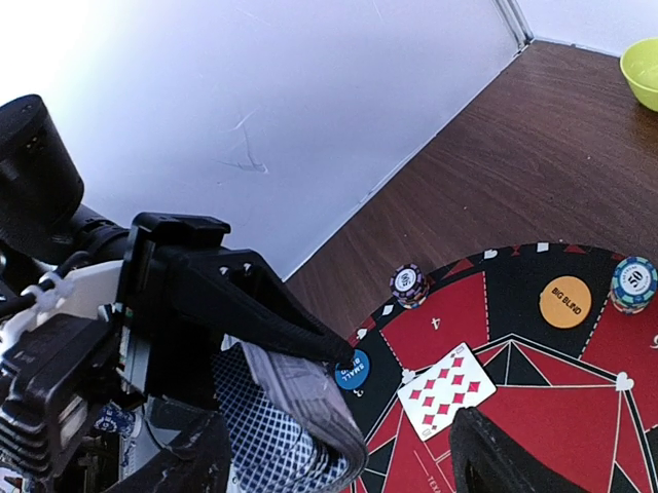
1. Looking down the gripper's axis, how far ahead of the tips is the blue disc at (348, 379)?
22.1 cm.
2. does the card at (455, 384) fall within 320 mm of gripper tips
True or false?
True.
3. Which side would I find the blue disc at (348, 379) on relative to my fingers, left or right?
Right.
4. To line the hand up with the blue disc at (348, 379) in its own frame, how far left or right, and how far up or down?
1.4 cm right and 20.3 cm down.
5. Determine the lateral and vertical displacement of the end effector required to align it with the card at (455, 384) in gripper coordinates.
11.0 cm right and 14.7 cm down.
